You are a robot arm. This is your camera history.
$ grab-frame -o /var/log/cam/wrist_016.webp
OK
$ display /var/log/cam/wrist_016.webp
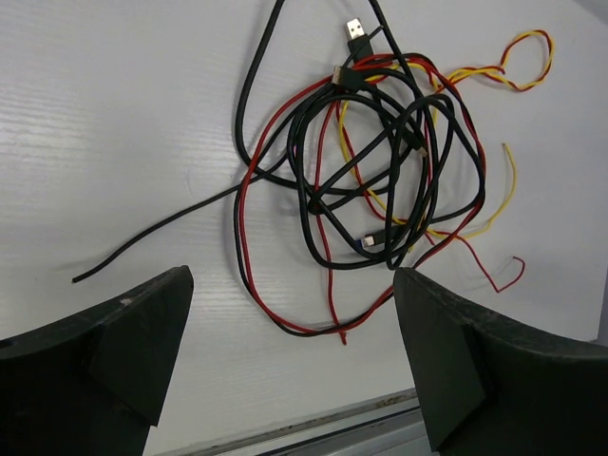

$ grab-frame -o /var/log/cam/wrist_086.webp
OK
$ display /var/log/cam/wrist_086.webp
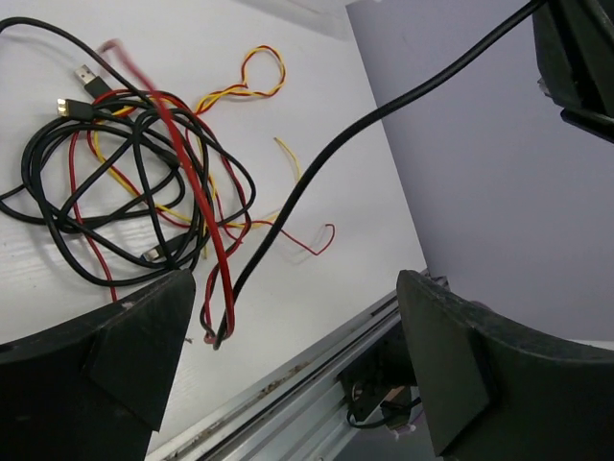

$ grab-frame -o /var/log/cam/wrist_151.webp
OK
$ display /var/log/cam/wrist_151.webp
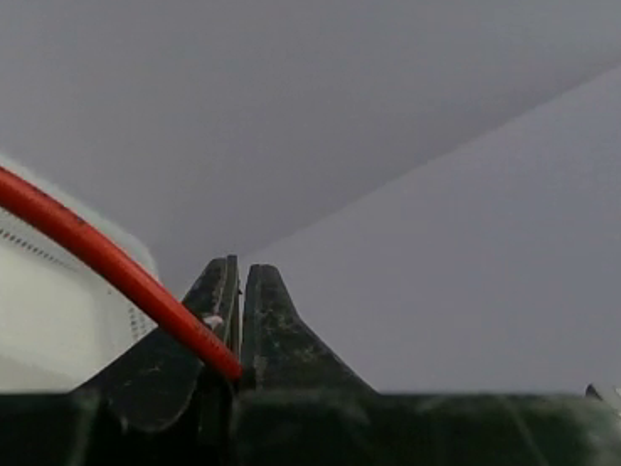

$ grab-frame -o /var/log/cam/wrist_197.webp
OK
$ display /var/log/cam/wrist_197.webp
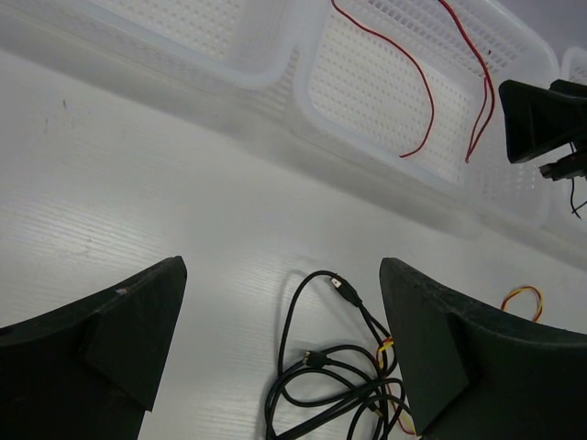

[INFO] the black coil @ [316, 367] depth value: 0.374 m
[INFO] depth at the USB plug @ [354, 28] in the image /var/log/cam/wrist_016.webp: 0.288 m
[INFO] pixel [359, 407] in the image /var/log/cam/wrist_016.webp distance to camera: 0.346 m
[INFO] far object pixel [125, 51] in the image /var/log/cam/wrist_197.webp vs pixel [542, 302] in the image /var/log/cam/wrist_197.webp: pixel [542, 302] in the image /var/log/cam/wrist_197.webp
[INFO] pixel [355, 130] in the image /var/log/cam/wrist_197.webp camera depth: 0.446 m
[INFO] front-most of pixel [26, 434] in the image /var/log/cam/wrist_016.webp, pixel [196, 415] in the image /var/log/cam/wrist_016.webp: pixel [26, 434] in the image /var/log/cam/wrist_016.webp
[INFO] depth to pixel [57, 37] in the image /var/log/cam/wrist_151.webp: 0.648 m
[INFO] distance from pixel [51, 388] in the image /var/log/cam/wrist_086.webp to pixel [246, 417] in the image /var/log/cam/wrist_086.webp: 0.341 m
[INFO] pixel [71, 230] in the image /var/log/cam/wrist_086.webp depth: 0.281 m
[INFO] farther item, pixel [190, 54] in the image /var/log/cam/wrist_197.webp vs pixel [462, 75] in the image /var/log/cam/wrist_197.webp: pixel [462, 75] in the image /var/log/cam/wrist_197.webp
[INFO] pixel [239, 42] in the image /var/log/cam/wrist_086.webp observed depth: 0.486 m
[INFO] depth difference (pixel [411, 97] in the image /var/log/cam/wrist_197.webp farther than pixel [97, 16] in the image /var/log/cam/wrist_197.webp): 0.244 m
